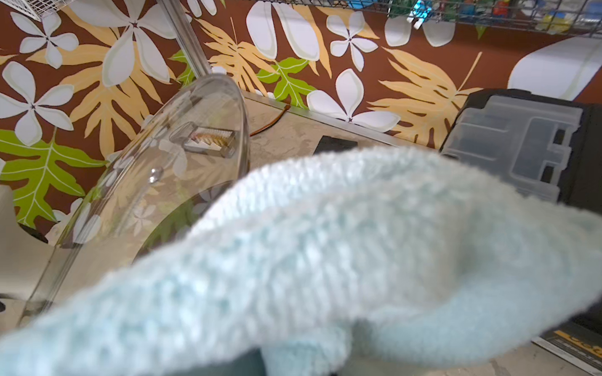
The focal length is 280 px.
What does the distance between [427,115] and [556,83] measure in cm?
17.7

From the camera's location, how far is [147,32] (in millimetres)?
711

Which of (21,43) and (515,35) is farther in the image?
(21,43)

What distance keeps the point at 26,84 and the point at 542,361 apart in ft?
3.055

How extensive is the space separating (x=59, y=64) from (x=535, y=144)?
81.2 cm

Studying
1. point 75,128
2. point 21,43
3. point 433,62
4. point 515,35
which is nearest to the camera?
point 515,35

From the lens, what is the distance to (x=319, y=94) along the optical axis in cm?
64.9

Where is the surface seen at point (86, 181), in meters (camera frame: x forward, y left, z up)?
(0.700, 0.531, 0.013)

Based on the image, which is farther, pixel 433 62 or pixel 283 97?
pixel 283 97

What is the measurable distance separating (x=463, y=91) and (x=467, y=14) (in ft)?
0.737

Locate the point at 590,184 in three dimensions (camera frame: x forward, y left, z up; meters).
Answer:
(0.239, -0.244, 0.003)

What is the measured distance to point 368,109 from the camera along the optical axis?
1.943 feet

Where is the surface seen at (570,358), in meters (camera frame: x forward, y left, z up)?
(0.301, -0.294, -0.174)

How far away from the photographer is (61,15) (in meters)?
0.572

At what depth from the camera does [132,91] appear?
725 mm

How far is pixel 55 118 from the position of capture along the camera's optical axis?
61.2 centimetres

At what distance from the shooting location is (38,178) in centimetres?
61.9

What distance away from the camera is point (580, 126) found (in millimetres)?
273

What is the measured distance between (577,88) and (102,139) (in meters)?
0.902

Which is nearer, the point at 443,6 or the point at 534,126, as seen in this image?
the point at 443,6

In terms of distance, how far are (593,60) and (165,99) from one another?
0.861 meters

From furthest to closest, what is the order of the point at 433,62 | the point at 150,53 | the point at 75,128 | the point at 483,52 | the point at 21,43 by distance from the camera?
the point at 150,53 > the point at 75,128 > the point at 21,43 > the point at 433,62 > the point at 483,52

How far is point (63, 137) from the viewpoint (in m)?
0.635
